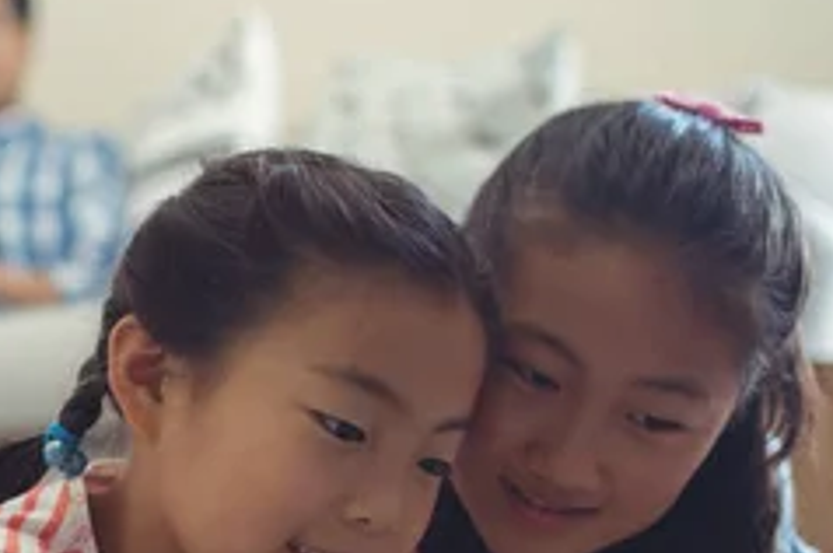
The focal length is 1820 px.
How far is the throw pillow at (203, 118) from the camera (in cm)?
259.4
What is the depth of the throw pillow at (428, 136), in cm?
236.3
